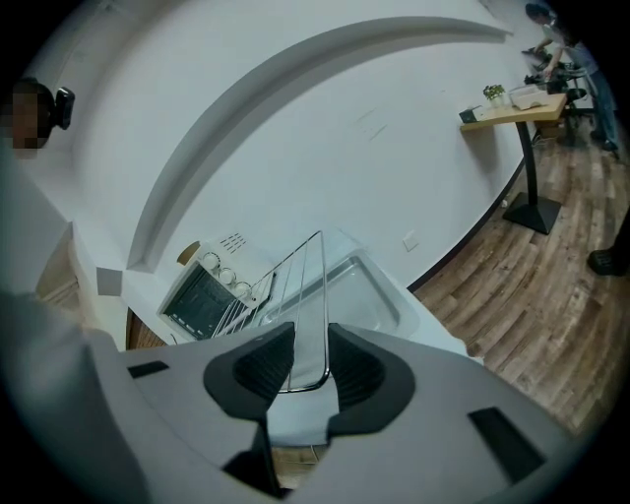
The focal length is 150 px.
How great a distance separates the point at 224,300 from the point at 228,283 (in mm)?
393

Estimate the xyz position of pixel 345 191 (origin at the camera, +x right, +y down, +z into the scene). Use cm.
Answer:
(14.4, -26.7, 63.5)

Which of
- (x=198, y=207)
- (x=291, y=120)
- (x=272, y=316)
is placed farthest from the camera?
(x=198, y=207)

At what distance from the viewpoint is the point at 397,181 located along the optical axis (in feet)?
2.01

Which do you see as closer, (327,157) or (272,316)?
(272,316)

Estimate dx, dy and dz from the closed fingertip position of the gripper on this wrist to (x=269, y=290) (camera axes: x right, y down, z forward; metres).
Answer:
(-0.141, 0.083, 0.378)

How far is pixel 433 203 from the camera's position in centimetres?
64.1

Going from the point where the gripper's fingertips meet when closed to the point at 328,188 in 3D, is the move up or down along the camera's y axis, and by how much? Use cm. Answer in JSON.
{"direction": "up", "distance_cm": 33.0}

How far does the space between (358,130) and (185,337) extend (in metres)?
1.13

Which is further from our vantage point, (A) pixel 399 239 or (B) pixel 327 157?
(A) pixel 399 239

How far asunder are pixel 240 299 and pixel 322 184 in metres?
0.55

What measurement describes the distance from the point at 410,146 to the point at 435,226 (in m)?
0.45

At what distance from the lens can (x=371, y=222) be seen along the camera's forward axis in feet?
2.24

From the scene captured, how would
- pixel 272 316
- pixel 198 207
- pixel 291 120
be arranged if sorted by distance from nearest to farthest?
pixel 272 316, pixel 291 120, pixel 198 207

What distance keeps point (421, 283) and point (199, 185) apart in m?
1.40

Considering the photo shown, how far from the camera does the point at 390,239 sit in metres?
0.71

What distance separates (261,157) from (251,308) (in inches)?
24.42

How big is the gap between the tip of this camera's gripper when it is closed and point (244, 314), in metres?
0.41

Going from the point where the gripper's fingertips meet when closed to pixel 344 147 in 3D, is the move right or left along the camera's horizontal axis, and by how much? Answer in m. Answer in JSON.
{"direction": "right", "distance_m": 0.143}

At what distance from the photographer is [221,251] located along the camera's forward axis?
404 mm

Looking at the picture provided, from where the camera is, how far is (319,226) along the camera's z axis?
2.257ft

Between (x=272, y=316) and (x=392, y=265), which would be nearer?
(x=272, y=316)

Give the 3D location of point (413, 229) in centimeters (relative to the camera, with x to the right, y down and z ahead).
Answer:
(53.1, -11.0, 69.2)

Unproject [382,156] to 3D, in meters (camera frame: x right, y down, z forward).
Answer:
(0.317, -0.433, 0.576)

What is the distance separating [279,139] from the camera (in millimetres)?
556

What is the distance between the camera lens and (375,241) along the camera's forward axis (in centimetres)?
71.4

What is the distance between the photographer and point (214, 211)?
2.162ft
